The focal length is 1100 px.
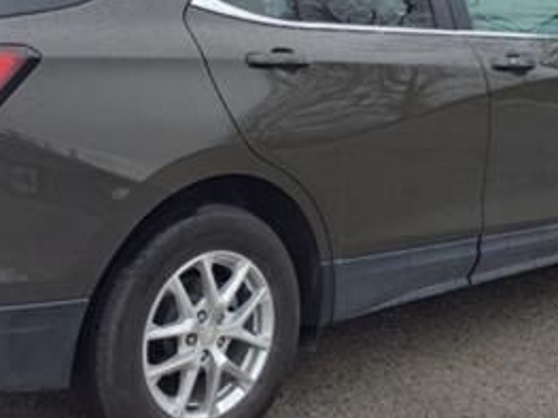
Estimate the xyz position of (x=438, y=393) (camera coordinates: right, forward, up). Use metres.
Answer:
(0.53, 3.79, -0.61)

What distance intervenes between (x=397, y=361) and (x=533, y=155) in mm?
896

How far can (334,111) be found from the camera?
3.39 meters

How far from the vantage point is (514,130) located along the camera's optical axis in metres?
4.01

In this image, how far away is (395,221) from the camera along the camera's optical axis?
3.65m

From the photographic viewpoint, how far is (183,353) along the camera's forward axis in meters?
3.14

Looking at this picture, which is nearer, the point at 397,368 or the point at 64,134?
the point at 64,134

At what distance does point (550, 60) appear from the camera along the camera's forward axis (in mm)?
4163

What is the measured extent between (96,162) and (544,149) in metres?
1.94

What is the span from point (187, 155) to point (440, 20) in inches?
48.9

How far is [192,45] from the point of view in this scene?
10.0 feet

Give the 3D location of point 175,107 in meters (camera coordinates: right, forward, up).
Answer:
(-0.28, 2.99, 0.28)

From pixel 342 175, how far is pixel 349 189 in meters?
0.06

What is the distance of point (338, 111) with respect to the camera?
11.1 feet

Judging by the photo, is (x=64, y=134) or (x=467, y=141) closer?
(x=64, y=134)

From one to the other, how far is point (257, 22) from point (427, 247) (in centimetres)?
103

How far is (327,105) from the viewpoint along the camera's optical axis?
11.1 ft

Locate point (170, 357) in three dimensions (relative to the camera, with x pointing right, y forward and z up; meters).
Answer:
(-0.31, 3.14, -0.42)

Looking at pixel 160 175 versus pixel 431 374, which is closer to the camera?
pixel 160 175

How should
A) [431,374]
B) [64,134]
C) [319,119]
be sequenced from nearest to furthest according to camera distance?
1. [64,134]
2. [319,119]
3. [431,374]

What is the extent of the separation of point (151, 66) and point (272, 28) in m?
0.47

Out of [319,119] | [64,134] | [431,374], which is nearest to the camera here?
[64,134]

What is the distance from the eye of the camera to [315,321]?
3.56 m
